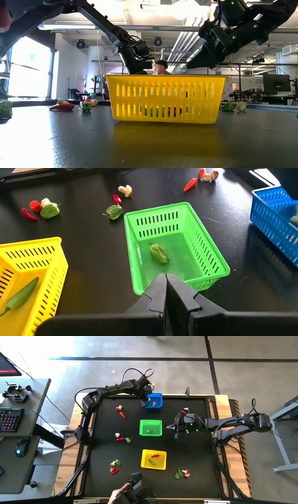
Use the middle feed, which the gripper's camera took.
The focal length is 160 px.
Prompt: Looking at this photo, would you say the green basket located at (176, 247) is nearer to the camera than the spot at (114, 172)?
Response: Yep.

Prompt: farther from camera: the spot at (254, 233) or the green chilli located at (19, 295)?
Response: It's the spot at (254, 233).

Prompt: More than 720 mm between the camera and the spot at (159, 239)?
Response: Nope.

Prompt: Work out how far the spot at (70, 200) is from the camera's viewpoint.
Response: The camera is 44.0 cm from the spot at (70, 200).

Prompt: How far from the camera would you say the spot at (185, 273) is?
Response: Looks like 25.4 cm.

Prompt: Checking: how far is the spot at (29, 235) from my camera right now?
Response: It's 35.8 cm away.

